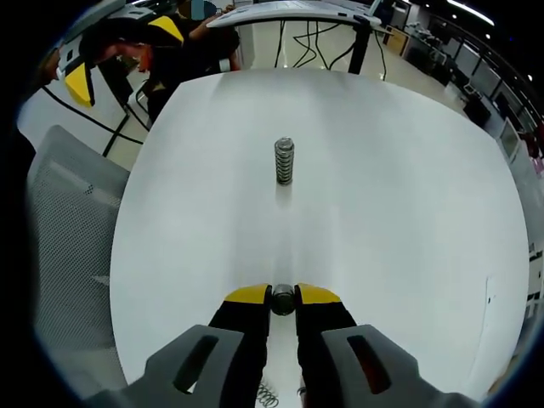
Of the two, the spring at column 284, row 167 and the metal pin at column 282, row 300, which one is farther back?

the spring

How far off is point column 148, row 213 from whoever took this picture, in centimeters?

17.1 cm

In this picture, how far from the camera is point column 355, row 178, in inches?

7.2 in

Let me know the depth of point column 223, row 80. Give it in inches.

10.7 in

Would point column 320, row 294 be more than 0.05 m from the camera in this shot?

yes

